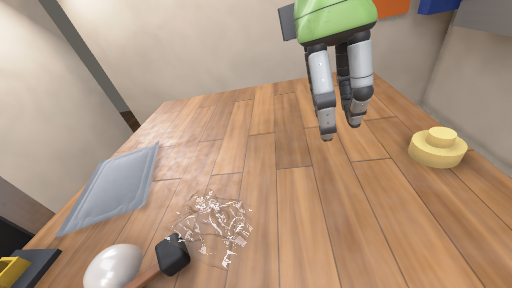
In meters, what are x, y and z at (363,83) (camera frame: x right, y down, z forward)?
(0.101, -0.057, 0.179)

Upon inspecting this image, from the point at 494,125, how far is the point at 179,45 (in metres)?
2.130

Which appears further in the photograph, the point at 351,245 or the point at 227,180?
the point at 227,180

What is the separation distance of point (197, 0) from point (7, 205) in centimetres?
143.4

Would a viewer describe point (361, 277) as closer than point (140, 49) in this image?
Yes

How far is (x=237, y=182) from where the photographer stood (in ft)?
1.592

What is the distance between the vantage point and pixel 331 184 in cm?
42.4

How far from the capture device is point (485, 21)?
92.2 cm

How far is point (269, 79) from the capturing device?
1.627 m

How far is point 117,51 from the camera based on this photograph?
1.561 meters

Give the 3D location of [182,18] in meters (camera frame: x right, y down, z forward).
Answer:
(-0.534, -0.912, 1.390)

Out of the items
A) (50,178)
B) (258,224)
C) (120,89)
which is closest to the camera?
(258,224)

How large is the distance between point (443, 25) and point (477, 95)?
541 millimetres

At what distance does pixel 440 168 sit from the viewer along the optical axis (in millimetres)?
401

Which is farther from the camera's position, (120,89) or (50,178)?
(120,89)

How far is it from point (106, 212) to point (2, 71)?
5.115 ft

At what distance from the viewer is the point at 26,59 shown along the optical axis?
133.5cm

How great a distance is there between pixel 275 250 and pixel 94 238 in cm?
41.8

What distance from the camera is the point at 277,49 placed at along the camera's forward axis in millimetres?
1479

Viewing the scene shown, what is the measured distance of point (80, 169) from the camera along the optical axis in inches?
62.64

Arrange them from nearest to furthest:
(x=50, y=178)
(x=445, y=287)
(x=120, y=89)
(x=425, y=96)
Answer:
(x=445, y=287)
(x=50, y=178)
(x=425, y=96)
(x=120, y=89)

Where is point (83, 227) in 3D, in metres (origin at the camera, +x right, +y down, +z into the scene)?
(-0.421, 0.204, 0.467)

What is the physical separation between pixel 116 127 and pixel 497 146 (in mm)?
2971
